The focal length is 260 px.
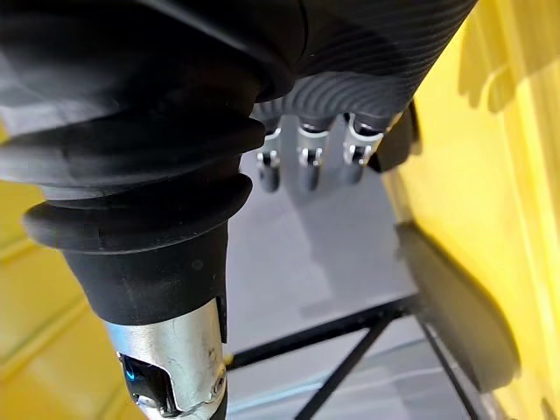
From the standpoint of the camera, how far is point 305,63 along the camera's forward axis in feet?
0.246

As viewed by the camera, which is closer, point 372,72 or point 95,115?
point 95,115

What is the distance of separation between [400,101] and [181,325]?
4.24 inches

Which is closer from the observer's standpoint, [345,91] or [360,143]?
[345,91]

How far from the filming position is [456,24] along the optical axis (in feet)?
0.241

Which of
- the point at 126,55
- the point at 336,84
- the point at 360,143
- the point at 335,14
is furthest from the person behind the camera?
the point at 360,143

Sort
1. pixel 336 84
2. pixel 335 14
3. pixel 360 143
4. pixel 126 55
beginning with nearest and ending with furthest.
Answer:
pixel 126 55 → pixel 335 14 → pixel 336 84 → pixel 360 143

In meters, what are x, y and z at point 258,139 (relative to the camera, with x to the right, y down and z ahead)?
(-0.004, -0.021, 0.069)

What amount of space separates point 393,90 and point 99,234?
0.327ft

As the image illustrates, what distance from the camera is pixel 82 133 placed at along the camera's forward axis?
0.045m

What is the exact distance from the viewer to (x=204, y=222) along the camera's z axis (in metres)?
0.060

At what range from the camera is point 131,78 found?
44 mm

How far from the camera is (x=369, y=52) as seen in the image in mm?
76

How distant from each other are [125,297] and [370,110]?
0.348ft

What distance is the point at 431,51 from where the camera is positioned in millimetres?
78

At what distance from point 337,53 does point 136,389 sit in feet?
0.369

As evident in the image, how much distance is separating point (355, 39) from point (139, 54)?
0.056m

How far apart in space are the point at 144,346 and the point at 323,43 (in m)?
0.095

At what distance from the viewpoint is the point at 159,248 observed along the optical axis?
6.2 cm

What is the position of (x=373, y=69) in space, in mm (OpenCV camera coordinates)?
(31, -47, 83)

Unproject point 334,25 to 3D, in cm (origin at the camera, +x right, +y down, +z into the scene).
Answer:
(1.5, -4.9, 6.7)

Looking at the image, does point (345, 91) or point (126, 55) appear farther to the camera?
point (345, 91)

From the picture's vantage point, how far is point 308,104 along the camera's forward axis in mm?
98
